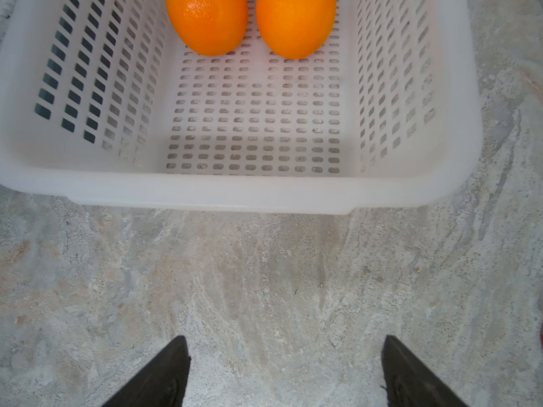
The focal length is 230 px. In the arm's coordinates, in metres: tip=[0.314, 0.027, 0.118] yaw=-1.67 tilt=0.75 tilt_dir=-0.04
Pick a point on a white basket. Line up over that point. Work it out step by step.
White basket: at (114, 120)
Going straight down, the gripper lands at: (289, 314)
Error right in the image ≈ -0.144 m
Error up in the image ≈ 0.145 m
Image right, in the arm's axes = (cos(yaw), sin(yaw)) = (cos(-1.67), sin(-1.67)) = (-0.099, -0.995)
Image up, in the arm's axes = (-sin(yaw), cos(yaw)) = (0.995, -0.099)
Move = error right × image right + error up × image up = -0.144 × (-0.099, -0.995) + 0.145 × (0.995, -0.099) = (0.159, 0.129) m
New position = tip + move = (0.314, 0.027) + (0.159, 0.129) = (0.473, 0.156) m
Length of the move = √(0.159² + 0.129²) = 0.205 m
Already lined up (within 0.02 m)? 0.205 ≥ 0.02, so no
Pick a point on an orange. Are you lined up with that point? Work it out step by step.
Orange: at (209, 23)
Going straight down, the gripper lands at: (289, 314)
Error right in the image ≈ -0.070 m
Error up in the image ≈ 0.235 m
Image right, in the arm's axes = (cos(yaw), sin(yaw)) = (cos(-1.67), sin(-1.67)) = (-0.099, -0.995)
Image up, in the arm's axes = (-sin(yaw), cos(yaw)) = (0.995, -0.099)
Move = error right × image right + error up × image up = -0.070 × (-0.099, -0.995) + 0.235 × (0.995, -0.099) = (0.241, 0.046) m
New position = tip + move = (0.314, 0.027) + (0.241, 0.046) = (0.555, 0.073) m
Length of the move = √(0.241² + 0.046²) = 0.245 m
Lined up (within 0.02 m)? 0.245 ≥ 0.02, so no
